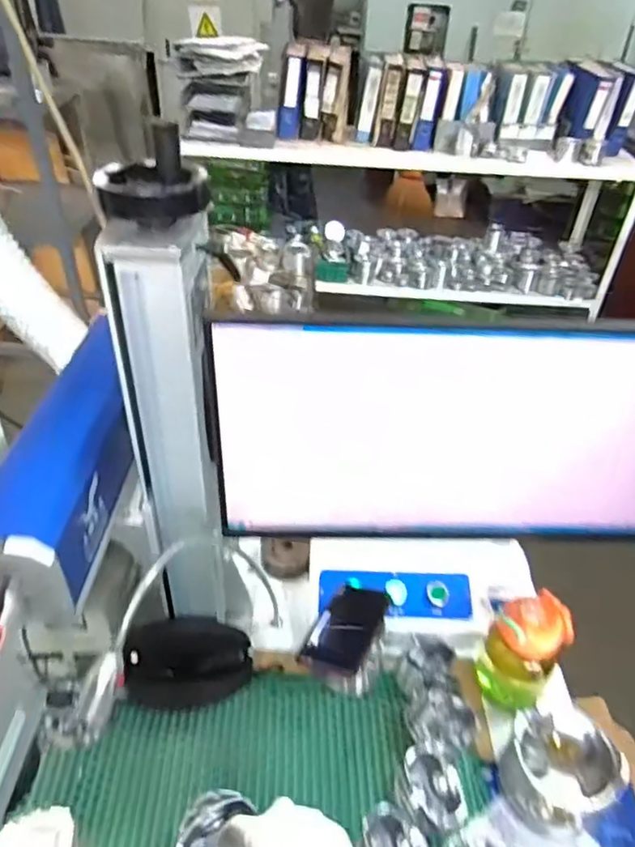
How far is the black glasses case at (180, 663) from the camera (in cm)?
76.8
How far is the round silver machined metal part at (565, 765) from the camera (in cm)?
68.0
